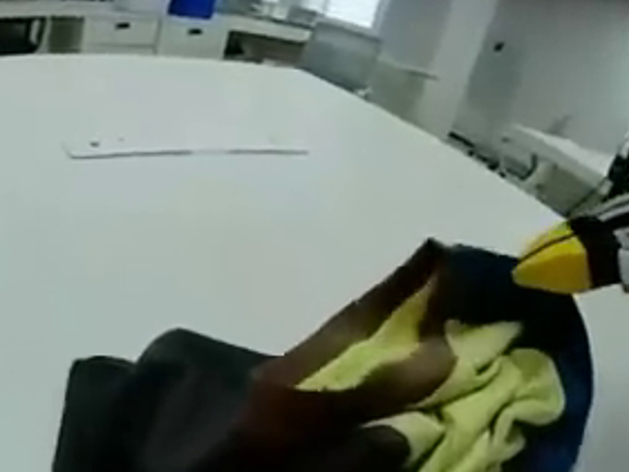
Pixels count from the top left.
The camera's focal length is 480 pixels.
> Estimate the true distance between the surface at column 285, row 175 and the surface at column 193, row 171.
Approximately 10.2 cm.
> From where this photo was taken, how far away is the surface at column 325, row 65?
Approximately 262.6 cm.
> Where along the depth axis is the surface at column 504, row 363, counting from the camera?
Approximately 23.7 cm.
> I'm checking: the surface at column 193, row 171 further than 30 cm from the camera? Yes or no?
Yes.
> how about the surface at column 79, row 164, is it farther than 25 cm from the camera
Yes or no?
Yes.
> Tell me how far into the scene the surface at column 285, row 175 sits, measured from the camera.
Approximately 50.7 cm.
> Tell me how far into the scene the surface at column 363, row 376 sits, measured from the camera.
Approximately 18.8 cm.
